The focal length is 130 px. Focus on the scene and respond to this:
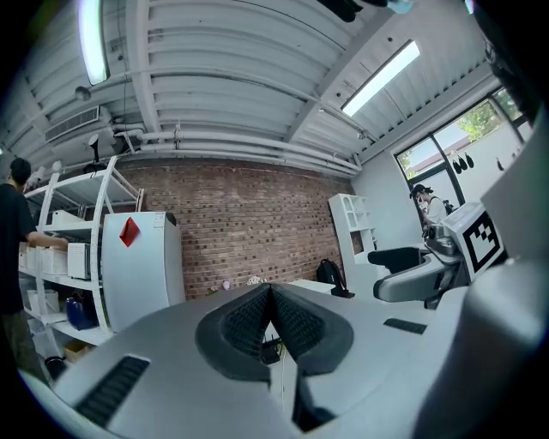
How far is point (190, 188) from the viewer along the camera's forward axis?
146.1 cm

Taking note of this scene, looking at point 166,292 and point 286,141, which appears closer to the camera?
point 166,292

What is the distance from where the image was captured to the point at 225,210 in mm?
1570

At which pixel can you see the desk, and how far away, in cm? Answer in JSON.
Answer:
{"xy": [315, 285], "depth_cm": 130.7}

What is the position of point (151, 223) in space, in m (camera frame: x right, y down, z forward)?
(-0.825, 0.035, 0.702)

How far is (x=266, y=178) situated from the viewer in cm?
197.5

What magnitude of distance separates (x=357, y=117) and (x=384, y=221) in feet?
7.149

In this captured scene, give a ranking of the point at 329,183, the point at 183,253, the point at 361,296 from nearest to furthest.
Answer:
the point at 183,253 → the point at 361,296 → the point at 329,183

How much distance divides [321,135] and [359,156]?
1.455 m

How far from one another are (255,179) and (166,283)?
1639 mm

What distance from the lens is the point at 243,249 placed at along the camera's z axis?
152.1 centimetres

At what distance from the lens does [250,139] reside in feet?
4.941

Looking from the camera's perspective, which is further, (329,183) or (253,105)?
(329,183)

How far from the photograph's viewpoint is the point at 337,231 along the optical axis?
2181 mm

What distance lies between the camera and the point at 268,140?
1.613m

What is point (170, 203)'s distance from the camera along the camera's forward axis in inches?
51.70

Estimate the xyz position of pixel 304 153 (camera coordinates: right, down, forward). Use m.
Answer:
(0.513, -1.032, 1.906)

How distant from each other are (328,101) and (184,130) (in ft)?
6.992
